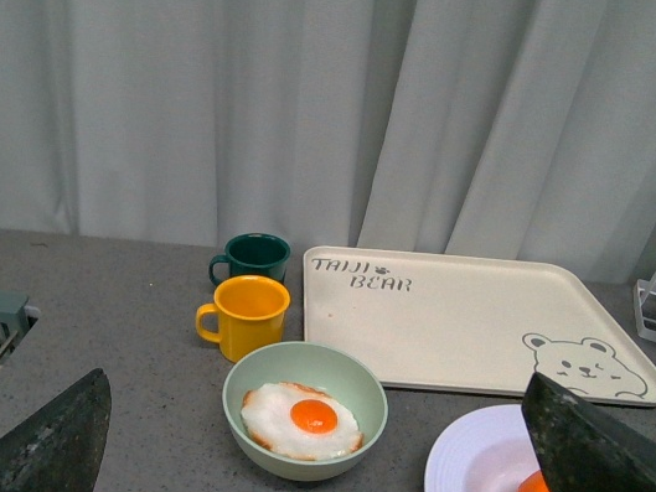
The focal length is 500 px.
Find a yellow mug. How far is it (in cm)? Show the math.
Pixel: (249, 305)
Edges: (219, 346), (277, 282)
Size in pixels = √((277 - 219)² + (346 - 282)²) = 86 px
Physical size ≈ 9.2 cm
Distance = focal length · physical size / size in pixels = 500 · 9.2 / 86 = 53.5 cm
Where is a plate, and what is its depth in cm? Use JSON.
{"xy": [481, 457], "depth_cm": 41.2}
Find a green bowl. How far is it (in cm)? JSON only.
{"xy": [308, 363], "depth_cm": 46.6}
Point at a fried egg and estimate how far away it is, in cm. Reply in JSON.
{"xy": [296, 420], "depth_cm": 42.5}
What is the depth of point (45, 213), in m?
0.73
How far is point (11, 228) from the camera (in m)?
0.76
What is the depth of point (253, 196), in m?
0.70
